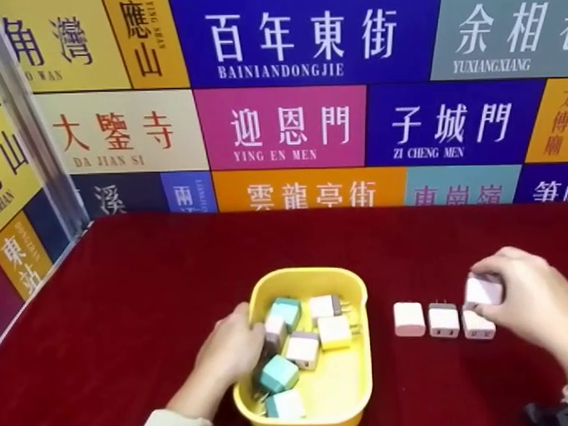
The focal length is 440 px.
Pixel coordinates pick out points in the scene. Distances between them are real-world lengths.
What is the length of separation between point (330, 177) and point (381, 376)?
1.355 ft

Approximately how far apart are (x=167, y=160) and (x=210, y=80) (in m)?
0.191

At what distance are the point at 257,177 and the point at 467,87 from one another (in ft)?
1.386

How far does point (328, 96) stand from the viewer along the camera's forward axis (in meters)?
0.768

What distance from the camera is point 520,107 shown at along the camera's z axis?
0.743m

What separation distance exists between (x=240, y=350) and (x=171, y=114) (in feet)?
1.553

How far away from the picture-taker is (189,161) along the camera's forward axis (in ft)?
2.853

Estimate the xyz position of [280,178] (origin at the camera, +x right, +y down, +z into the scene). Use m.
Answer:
(-0.005, -0.068, 0.874)

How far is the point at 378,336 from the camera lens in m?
0.615

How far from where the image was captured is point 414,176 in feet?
2.780

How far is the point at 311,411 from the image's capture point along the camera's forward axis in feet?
1.734

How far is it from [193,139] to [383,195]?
38.4 cm

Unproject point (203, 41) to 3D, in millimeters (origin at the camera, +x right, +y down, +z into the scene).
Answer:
(-126, -273, 726)

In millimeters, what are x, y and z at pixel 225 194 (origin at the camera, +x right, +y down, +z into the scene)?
(-118, -37, 909)

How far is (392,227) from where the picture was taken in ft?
2.625

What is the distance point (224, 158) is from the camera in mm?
861

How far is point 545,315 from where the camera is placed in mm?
397

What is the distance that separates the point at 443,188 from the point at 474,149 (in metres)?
0.098
